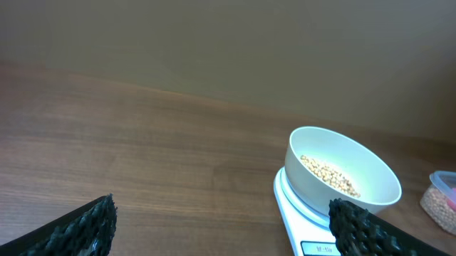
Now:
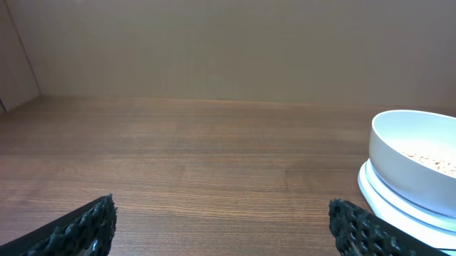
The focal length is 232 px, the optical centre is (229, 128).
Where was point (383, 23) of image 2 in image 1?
[317, 47]
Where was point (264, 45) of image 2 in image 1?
[213, 44]
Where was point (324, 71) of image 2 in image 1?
[264, 79]
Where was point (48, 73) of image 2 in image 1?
out of view
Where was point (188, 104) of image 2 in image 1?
[128, 90]
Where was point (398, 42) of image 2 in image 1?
[327, 65]
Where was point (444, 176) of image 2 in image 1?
[330, 188]
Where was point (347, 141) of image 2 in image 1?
[273, 146]
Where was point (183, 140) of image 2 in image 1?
[117, 129]
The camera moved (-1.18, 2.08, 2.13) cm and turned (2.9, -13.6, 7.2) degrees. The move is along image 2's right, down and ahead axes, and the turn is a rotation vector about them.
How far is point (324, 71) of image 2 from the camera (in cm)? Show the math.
In image 1: (264, 79)
Lens distortion: small
Corrected for the turn = (264, 79) rotated by (-2.9, 13.6, -7.2) degrees = (316, 81)
Parallax in y = 81 - 71 = 10 px
Pixels from centre = 81 - 128 = -47 px
Depth = (focal length * move down - pixels from centre * move ahead) / parallax = (232 * 2.08 - (-47) * 2.13) / 10 = (482.56 - (-100.11)) / 10 = 582.67 / 10 = 58.3 cm
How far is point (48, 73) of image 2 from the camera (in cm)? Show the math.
In image 1: out of view, so can't triangulate
Estimated depth ~ 59.3 cm
